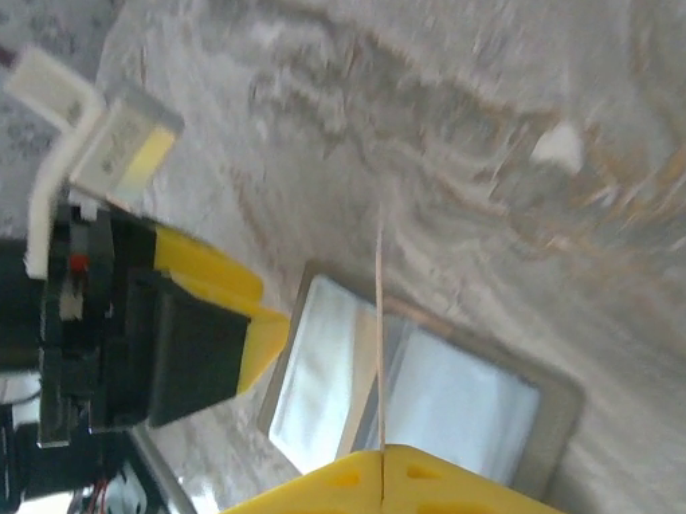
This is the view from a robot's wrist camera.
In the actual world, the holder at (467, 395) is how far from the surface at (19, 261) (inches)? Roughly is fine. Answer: Somewhere around 7 inches.
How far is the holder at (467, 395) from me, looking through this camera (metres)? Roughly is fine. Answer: I'd estimate 0.21 metres.
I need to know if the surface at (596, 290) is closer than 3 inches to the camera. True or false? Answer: False.
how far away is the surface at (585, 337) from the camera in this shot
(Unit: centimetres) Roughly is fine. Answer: It's roughly 18 centimetres from the lens.
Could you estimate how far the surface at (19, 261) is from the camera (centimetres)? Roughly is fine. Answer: The camera is 20 centimetres from the surface at (19, 261).
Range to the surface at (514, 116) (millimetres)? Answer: Roughly 212 millimetres.
